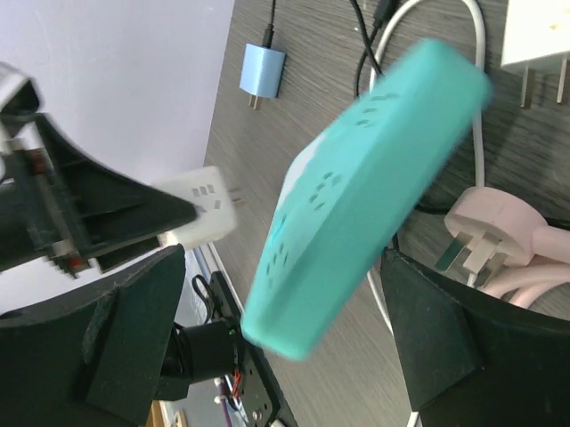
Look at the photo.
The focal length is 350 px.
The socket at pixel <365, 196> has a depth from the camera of 4.8 inches.
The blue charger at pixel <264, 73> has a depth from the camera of 12.5 inches.
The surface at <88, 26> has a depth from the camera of 16.9 inches.
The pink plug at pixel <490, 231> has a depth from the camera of 5.4 inches.
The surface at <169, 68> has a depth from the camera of 19.7 inches.
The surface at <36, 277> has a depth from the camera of 23.9 inches.
